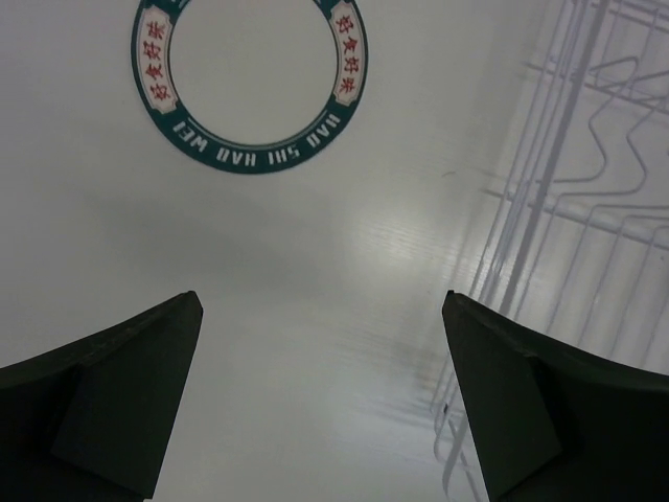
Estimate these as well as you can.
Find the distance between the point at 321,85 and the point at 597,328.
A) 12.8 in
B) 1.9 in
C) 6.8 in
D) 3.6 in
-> A
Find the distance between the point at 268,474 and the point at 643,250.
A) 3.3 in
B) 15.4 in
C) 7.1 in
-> B
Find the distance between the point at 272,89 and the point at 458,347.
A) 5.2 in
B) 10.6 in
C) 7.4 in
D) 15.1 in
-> B
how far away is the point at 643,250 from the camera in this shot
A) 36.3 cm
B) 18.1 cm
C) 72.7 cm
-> A
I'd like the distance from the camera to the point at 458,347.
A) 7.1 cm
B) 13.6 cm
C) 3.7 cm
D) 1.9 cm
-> B
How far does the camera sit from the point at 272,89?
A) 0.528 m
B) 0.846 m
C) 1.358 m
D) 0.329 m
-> D
